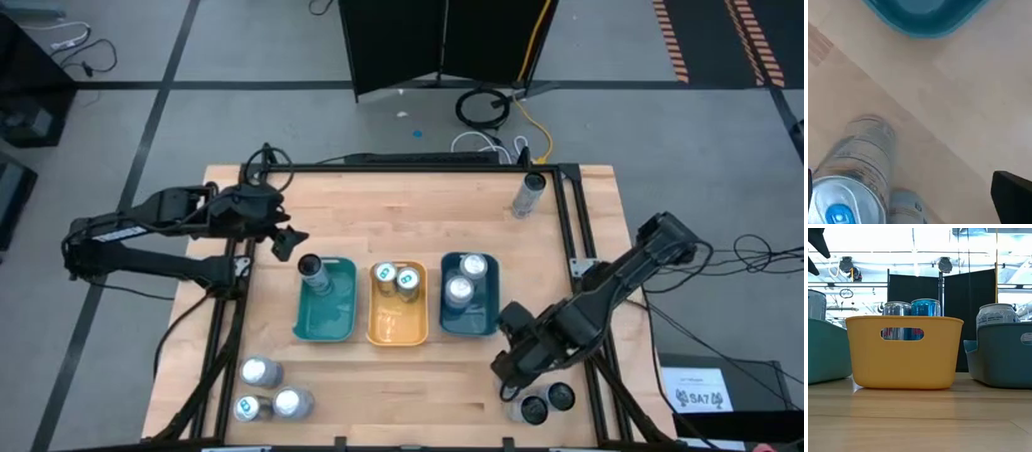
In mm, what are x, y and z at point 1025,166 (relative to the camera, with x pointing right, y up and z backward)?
(100, -53, -287)

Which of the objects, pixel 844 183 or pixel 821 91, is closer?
pixel 844 183

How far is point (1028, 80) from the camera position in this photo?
27.0 centimetres

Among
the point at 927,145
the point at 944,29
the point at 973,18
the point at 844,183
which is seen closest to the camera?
the point at 844,183

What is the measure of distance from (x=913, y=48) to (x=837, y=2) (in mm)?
78

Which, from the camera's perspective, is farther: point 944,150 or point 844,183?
point 944,150

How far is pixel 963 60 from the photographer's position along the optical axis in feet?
0.862

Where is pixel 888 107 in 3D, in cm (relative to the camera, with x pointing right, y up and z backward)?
(-3.1, 0.4, -26.8)

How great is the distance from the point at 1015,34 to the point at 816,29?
0.176 meters

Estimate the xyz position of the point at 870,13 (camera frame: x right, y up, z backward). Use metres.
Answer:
(-0.045, 0.087, -0.249)

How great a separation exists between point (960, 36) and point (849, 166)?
0.532 ft

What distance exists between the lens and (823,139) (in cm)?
27.2

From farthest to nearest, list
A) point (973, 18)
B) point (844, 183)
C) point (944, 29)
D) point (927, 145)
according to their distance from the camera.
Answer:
1. point (927, 145)
2. point (973, 18)
3. point (944, 29)
4. point (844, 183)

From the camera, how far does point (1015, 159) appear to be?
0.285 metres

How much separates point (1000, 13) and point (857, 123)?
155mm

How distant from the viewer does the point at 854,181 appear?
0.137m

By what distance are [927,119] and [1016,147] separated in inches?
3.51

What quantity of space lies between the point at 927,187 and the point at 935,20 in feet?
0.527

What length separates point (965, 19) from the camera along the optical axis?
0.175m

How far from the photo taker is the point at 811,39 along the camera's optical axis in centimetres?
25.1

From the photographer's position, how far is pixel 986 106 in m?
0.273

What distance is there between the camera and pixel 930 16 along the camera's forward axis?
0.809 feet

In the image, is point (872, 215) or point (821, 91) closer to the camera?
point (872, 215)
